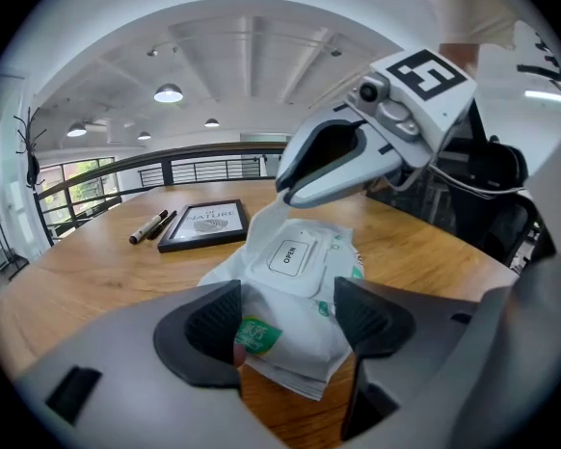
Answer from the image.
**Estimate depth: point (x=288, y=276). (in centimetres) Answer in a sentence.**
Point (x=288, y=276) has a depth from the camera of 11.9 cm.

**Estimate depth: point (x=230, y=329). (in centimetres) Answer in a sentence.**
Point (x=230, y=329) has a depth from the camera of 7.9 cm.

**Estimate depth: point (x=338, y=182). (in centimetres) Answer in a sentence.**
Point (x=338, y=182) has a depth from the camera of 10.5 cm.

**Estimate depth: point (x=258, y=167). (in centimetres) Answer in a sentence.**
Point (x=258, y=167) has a depth from the camera of 628.5 cm.

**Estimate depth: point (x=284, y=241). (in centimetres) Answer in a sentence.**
Point (x=284, y=241) has a depth from the camera of 15.0 cm.

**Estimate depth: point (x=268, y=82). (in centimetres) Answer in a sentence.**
Point (x=268, y=82) has a depth from the camera of 385.0 cm.

